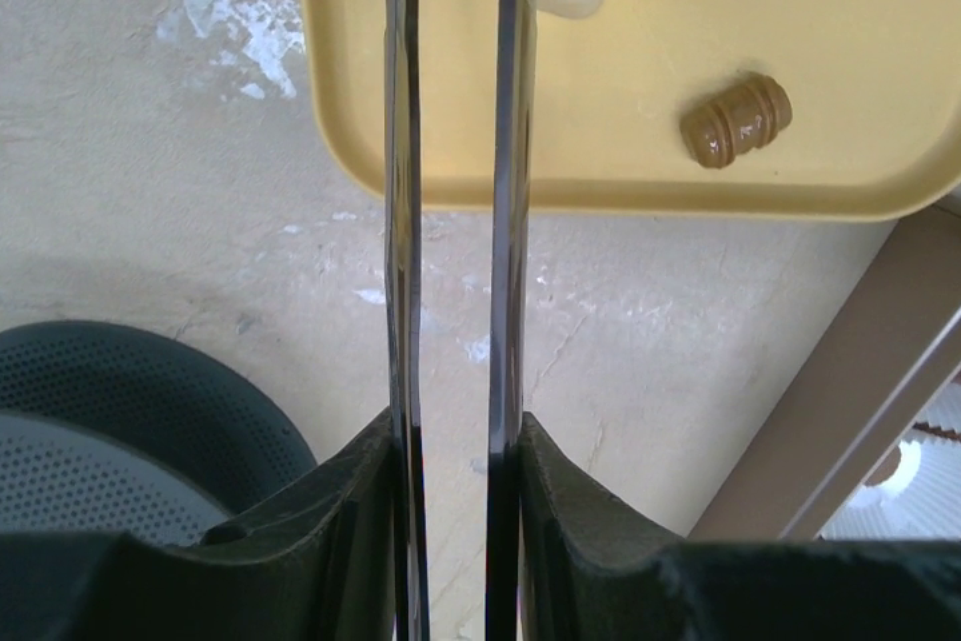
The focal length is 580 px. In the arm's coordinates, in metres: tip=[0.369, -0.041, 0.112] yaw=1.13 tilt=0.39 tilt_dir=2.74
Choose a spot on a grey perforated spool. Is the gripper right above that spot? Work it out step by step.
Grey perforated spool: at (18, 473)
Going straight down, the gripper lands at: (475, 273)
Gap right in the picture ≈ -0.165 m
Gap up in the picture ≈ -0.056 m
Picture right, in the arm's axes = (cos(yaw), sin(yaw)) = (cos(1.13), sin(1.13)) = (0.427, 0.904)
Picture up, in the arm's axes = (-sin(yaw), cos(yaw)) = (-0.904, 0.427)
Move = gap right × picture right + gap up × picture up = -0.165 × (0.427, 0.904) + (-0.056) × (-0.904, 0.427) = (-0.020, -0.173) m
New position = tip + move = (0.369, -0.041) + (-0.020, -0.173) = (0.349, -0.214) m
Length of the move = √((-0.020)² + (-0.173)²) = 0.174 m
Lined up (within 0.02 m)? 0.174 ≥ 0.02, so no
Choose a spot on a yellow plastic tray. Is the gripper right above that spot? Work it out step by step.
Yellow plastic tray: at (897, 70)
Going straight down, the gripper lands at: (475, 273)
Gap right in the picture ≈ 0.140 m
Gap up in the picture ≈ 0.081 m
Picture right, in the arm's axes = (cos(yaw), sin(yaw)) = (cos(1.13), sin(1.13)) = (0.427, 0.904)
Picture up, in the arm's axes = (-sin(yaw), cos(yaw)) = (-0.904, 0.427)
Move = gap right × picture right + gap up × picture up = 0.140 × (0.427, 0.904) + 0.081 × (-0.904, 0.427) = (-0.013, 0.161) m
New position = tip + move = (0.369, -0.041) + (-0.013, 0.161) = (0.356, 0.120) m
Length of the move = √((-0.013)² + 0.161²) = 0.162 m
Lined up (within 0.02 m)? 0.162 ≥ 0.02, so no
